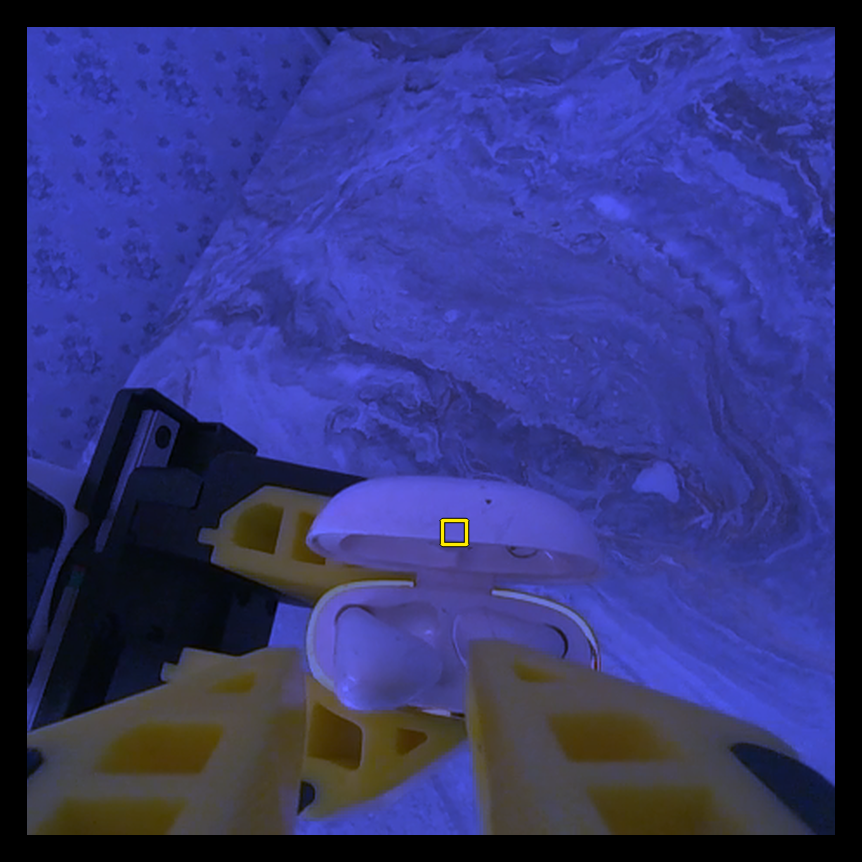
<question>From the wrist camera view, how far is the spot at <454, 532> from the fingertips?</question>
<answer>2.8 centimeters</answer>
